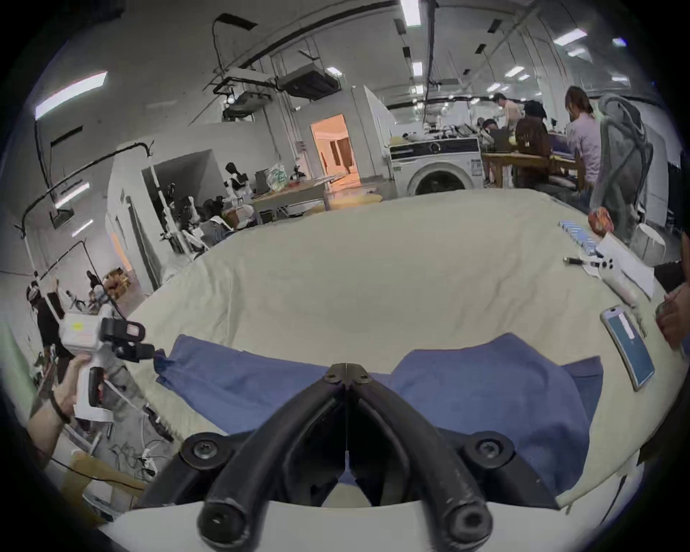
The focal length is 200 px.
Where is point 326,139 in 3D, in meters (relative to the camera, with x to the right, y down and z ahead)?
(-0.579, -4.176, 5.360)

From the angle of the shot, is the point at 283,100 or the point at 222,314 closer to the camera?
the point at 222,314

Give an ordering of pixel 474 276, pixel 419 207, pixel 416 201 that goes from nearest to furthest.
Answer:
pixel 474 276
pixel 419 207
pixel 416 201

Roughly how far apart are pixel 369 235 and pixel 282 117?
20.666 ft

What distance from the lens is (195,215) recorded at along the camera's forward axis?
2.591 m

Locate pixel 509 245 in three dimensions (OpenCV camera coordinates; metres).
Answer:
(0.372, -0.068, 0.361)

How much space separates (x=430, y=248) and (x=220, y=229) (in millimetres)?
2316

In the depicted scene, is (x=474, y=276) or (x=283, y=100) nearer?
(x=474, y=276)

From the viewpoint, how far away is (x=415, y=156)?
1.078 metres

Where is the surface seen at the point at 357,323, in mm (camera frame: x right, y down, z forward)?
(20, 73, 310)

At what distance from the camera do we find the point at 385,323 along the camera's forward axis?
29.5 centimetres

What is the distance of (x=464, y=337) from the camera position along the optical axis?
230mm

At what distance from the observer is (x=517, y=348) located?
17.6 centimetres

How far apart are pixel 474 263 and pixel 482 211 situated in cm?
36.1

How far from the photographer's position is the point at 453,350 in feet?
0.699

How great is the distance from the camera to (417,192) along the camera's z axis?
1.224 metres

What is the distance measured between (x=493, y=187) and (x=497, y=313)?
123.5 cm

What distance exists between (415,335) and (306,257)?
1.333ft

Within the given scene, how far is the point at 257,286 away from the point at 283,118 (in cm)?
640.4

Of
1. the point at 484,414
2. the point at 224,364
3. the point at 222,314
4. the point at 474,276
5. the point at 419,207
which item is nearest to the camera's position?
the point at 484,414

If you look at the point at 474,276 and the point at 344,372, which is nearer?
the point at 344,372

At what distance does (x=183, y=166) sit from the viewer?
139.67 inches

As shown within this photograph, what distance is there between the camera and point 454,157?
0.992m
